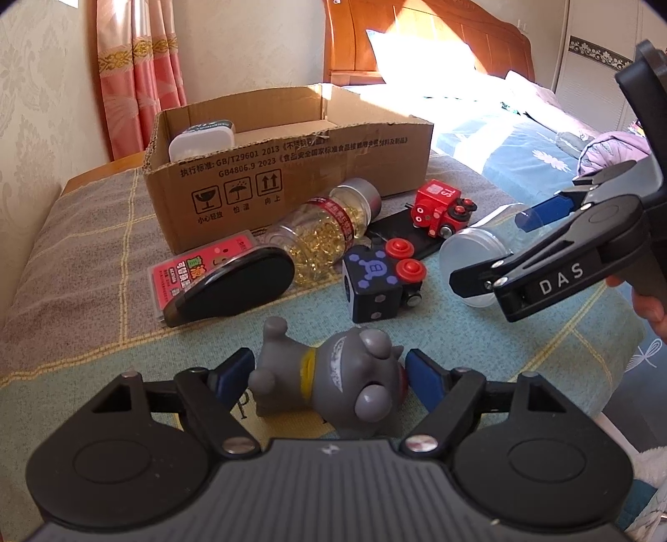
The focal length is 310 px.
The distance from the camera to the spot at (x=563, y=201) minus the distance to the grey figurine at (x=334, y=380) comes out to 60 millimeters.
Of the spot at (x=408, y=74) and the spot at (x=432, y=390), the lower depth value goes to the spot at (x=432, y=390).
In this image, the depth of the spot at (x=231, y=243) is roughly 224 millimeters.
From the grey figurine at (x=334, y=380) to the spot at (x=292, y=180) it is 163 millimeters.
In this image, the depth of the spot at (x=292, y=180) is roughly 229 millimeters.
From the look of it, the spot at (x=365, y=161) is 248 millimeters from the camera.
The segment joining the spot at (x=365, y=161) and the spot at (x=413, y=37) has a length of 1520 millimeters.
